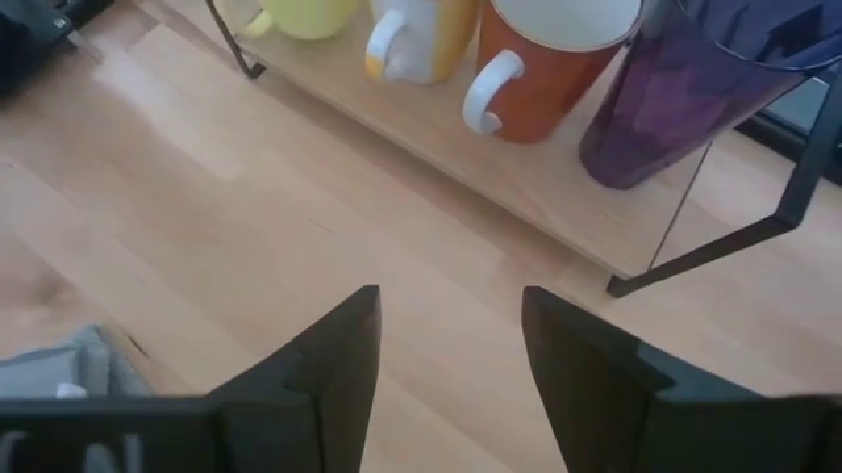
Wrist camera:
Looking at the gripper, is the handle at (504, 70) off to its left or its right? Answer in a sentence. Measured against the claw, the handle at (504, 70) lies right.
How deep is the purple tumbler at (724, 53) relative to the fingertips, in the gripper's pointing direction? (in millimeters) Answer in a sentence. Looking down the gripper's axis, the fingertips are behind the purple tumbler at (724, 53) by 129 millimeters.
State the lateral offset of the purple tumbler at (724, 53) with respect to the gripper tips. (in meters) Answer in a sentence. For the fingers to line up with the purple tumbler at (724, 53), the hand should shift 0.139 meters to the right.
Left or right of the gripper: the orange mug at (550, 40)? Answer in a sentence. The orange mug at (550, 40) is positioned to the gripper's right.
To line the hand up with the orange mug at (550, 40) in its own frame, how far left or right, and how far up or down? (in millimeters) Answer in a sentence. In the gripper frame, pointing the fingers straight at the orange mug at (550, 40) calls for a shift of 64 millimeters to the right and 76 millimeters up.
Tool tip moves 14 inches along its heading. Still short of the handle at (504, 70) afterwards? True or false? False
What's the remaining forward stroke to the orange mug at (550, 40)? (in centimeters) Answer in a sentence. The forward distance from the fingertips along the approach axis to the orange mug at (550, 40) is 16.8 centimeters.
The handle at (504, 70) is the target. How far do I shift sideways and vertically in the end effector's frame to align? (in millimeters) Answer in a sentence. The sideways and vertical offset from the gripper's axis to the handle at (504, 70) is 40 millimeters to the right and 60 millimeters up.
